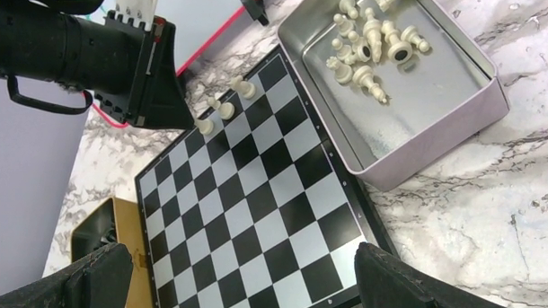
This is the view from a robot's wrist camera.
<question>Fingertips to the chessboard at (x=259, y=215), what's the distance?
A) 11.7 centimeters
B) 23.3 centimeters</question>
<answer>B) 23.3 centimeters</answer>
